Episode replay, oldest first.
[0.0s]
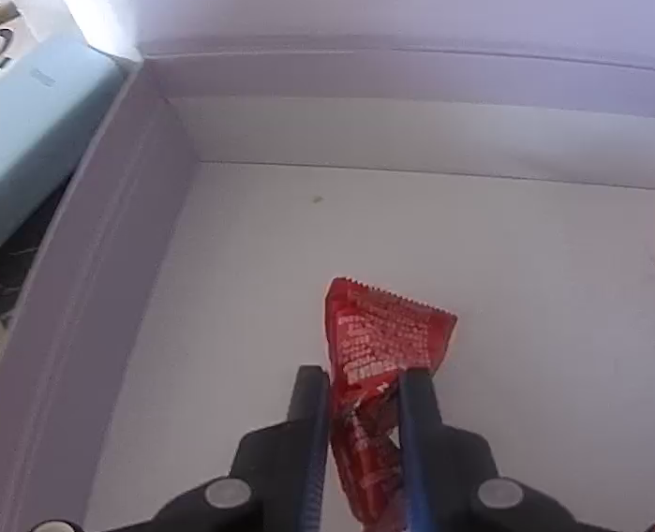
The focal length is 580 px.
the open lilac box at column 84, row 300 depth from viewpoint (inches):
6.0
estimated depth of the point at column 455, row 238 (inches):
7.0
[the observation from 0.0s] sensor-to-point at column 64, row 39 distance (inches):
9.2
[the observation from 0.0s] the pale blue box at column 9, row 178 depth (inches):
7.8
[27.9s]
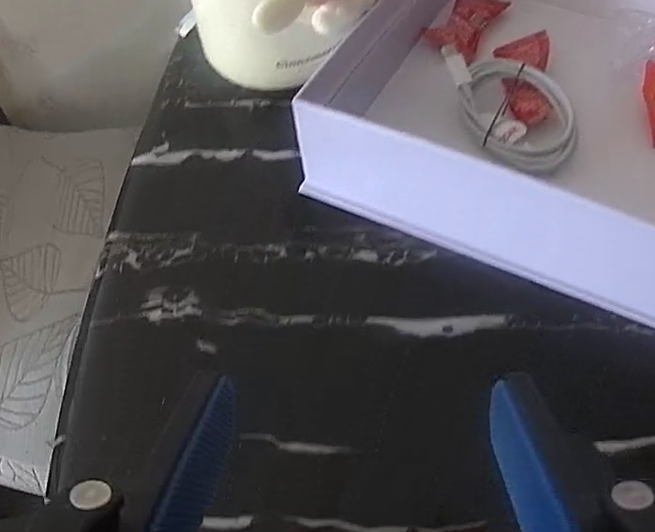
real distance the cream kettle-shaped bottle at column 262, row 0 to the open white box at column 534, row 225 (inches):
6.1
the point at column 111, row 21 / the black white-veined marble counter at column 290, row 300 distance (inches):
22.6
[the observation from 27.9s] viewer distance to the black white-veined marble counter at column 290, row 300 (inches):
9.5
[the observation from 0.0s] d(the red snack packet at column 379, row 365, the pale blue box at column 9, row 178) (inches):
6.6
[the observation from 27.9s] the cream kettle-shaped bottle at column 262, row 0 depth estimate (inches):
9.5
